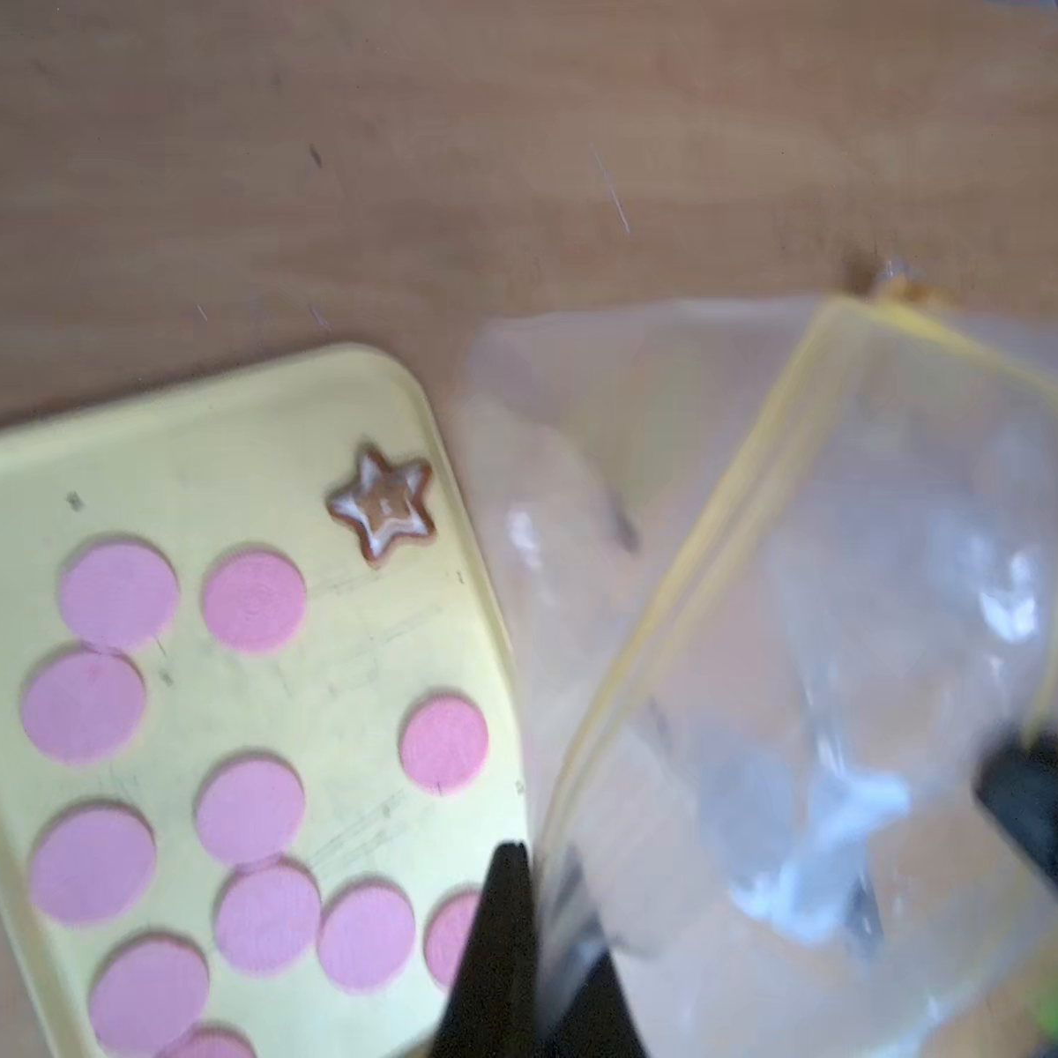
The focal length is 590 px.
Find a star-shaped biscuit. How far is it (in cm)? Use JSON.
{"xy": [382, 505], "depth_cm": 28.8}
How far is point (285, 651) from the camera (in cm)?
27.1
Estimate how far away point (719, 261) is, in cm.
36.4
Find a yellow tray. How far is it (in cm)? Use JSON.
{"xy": [204, 459], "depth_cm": 26.7}
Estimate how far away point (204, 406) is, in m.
0.27
